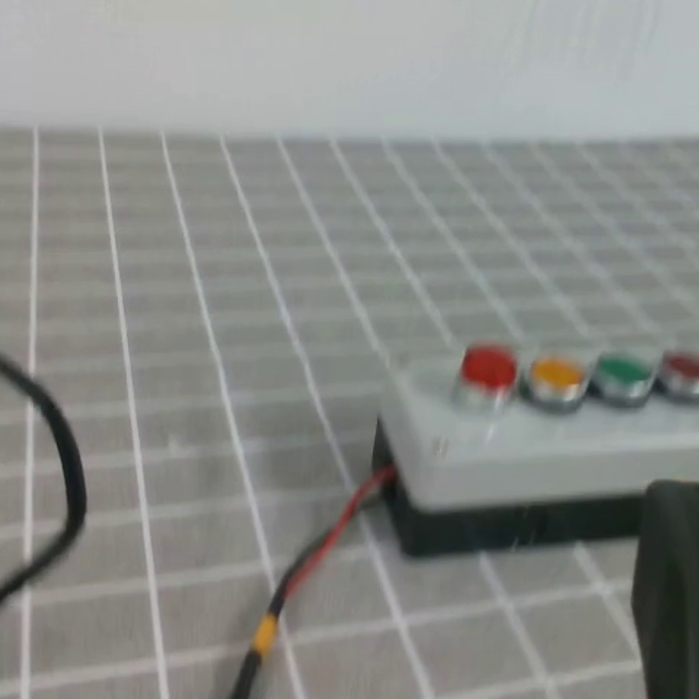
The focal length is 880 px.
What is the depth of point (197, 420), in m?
0.459
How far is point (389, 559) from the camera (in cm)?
39.5
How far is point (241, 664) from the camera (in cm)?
34.2
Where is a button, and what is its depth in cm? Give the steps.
Location: (624, 379)
Opposite edges: (593, 372), (652, 389)
Size in pixels = sqrt((652 - 593)**2 + (389 - 372)**2) = 61 px
Real size ~ 2.6 cm
Depth = focal length * real size / size in pixels = 880 * 2.6 / 61 = 37.5 cm
